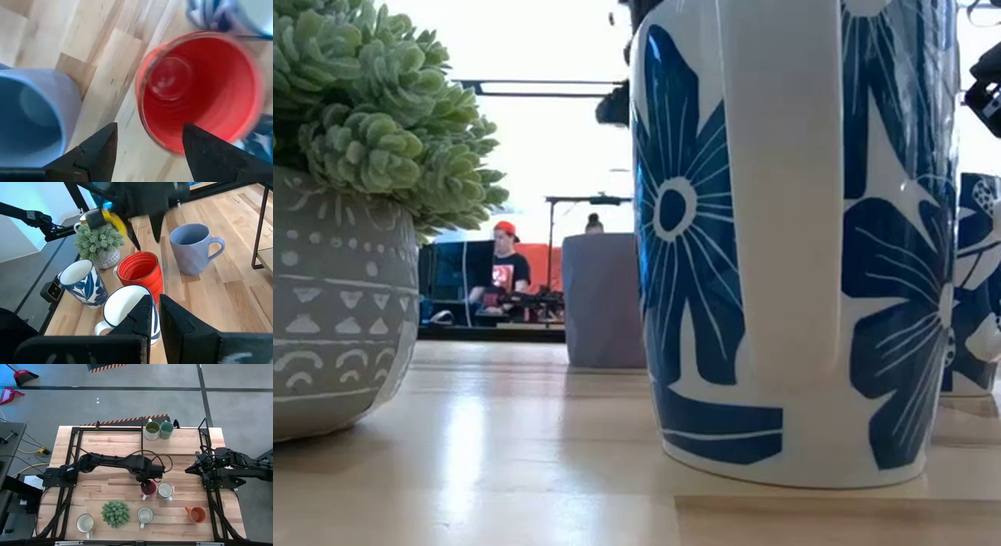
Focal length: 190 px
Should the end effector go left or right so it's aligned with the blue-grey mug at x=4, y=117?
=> Left.
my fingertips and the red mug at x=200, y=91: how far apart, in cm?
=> About 10 centimeters.
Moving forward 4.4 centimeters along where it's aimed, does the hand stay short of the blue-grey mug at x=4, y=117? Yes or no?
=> Yes.
